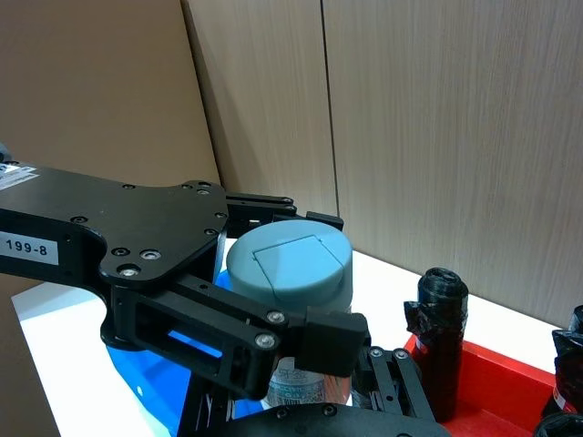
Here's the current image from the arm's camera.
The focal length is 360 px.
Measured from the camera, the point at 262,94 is 676 millimeters away.
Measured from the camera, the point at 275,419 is 106 millimeters away.
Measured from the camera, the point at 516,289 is 468 millimeters away.
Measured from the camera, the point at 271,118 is 687 millimeters away.
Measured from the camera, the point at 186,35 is 757 millimeters away.
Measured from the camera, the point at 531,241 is 430 millimeters away.
